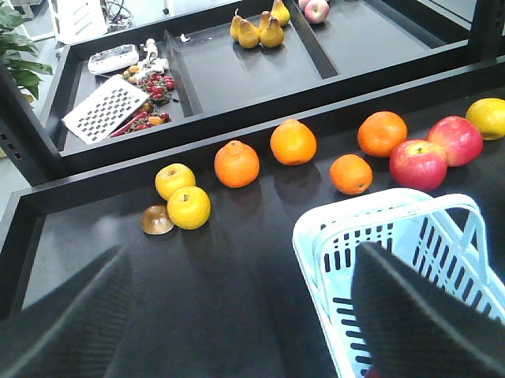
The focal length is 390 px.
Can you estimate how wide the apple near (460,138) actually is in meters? About 0.088 metres.
